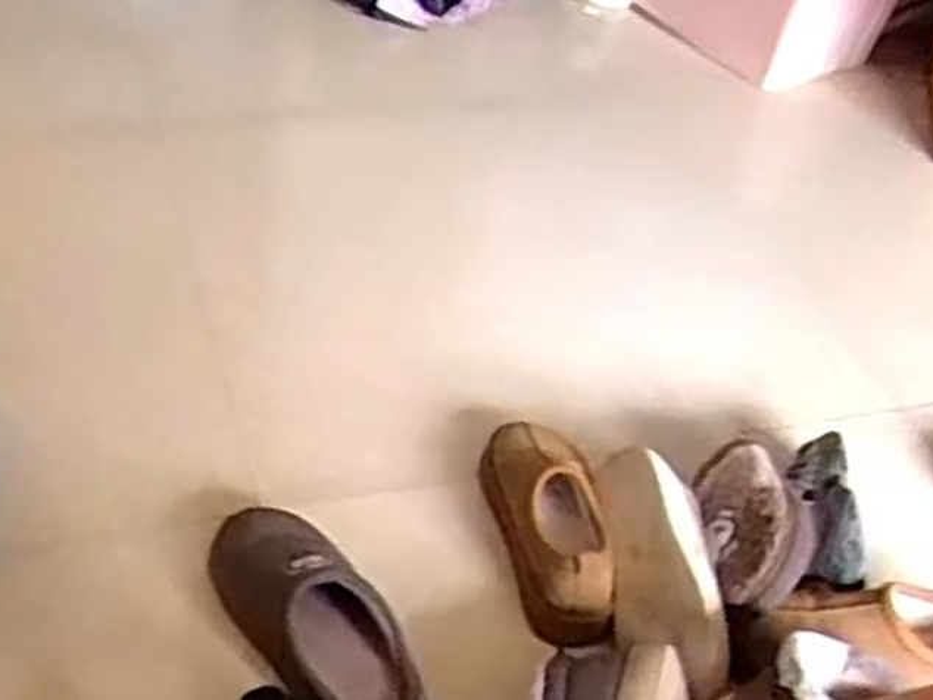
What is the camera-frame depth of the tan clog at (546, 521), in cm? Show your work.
Edge pixels: (515, 421), (593, 644)
Real size across the line of sight ~ 24.3 cm
Size in pixels = sqrt((593 - 515)**2 + (644 - 421)**2) = 236 px
Focal length ~ 1160 px
Distance from the camera = focal length * real size / size in pixels = 1160 * 24.3 / 236 = 119.4 cm
